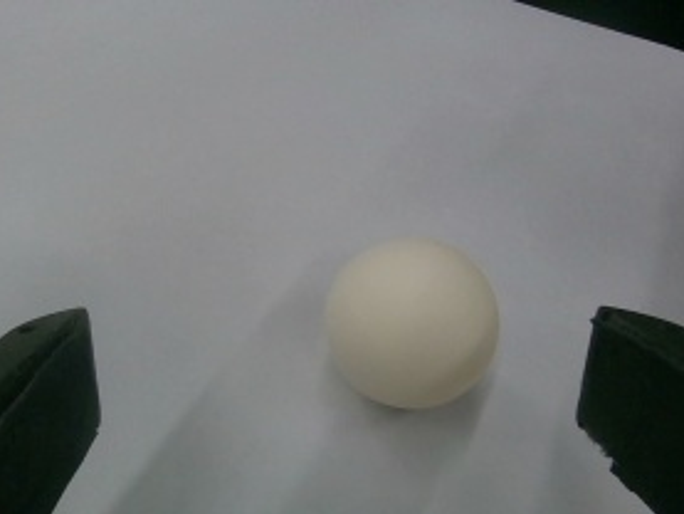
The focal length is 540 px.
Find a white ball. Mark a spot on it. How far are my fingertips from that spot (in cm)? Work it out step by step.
Where the fingertips would meet: pixel (327, 332), depth ≈ 11.4 cm
White ball: pixel (411, 312), depth ≈ 11.1 cm
Forward = object depth − fingertip depth = 11.1 − 11.4 = -0.3 cm
Right of the fingertips ≈ 1.7 cm
Down from the fingertips ≈ -0.4 cm
Distance = √(forward² + right² + down²) = √((-0.3)² + 1.7² + (-0.4)²) = 1.8 cm
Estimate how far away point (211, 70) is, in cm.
23.5
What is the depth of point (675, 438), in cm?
6.8
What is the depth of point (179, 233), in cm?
17.0
